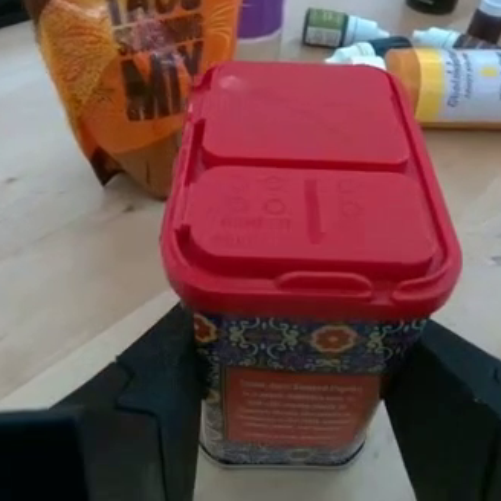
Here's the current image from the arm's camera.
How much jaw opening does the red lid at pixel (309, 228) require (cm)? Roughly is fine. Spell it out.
four centimetres
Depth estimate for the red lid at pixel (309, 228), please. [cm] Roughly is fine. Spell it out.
seven centimetres
